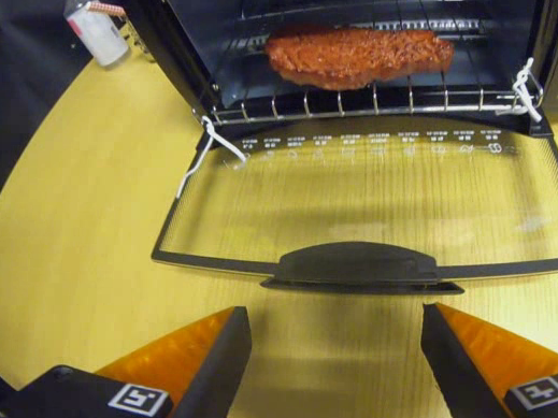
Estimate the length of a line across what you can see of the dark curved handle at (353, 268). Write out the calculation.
Physical size ≈ 10.7 cm
Edges: (273, 268), (438, 268)
Apparent size = 438 - 273 = 165 px
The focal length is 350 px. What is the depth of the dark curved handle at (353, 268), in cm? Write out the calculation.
Depth = focal length * physical size / apparent size = 350 * 10.7 / 165 = 22.7 cm
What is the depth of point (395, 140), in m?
0.278
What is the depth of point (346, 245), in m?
0.226
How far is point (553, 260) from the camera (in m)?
0.193
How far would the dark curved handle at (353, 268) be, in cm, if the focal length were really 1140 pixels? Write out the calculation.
Depth = focal length * physical size / apparent size = 1140 * 10.7 / 165 = 73.9 cm
